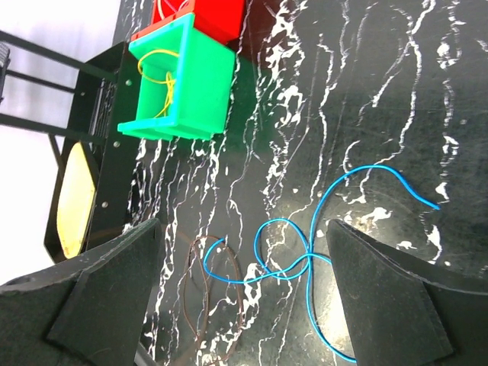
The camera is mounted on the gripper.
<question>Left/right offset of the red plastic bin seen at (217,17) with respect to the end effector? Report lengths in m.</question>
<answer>Left: 0.031 m.</answer>
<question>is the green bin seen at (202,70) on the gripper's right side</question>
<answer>No.</answer>
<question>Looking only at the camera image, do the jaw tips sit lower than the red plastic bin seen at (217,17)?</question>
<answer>Yes.</answer>
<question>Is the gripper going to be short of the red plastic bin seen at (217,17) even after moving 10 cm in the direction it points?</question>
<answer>Yes.</answer>
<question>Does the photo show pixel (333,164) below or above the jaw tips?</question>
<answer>Above.</answer>
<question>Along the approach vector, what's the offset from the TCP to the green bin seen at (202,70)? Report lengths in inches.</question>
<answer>Approx. 9.1 in.</answer>
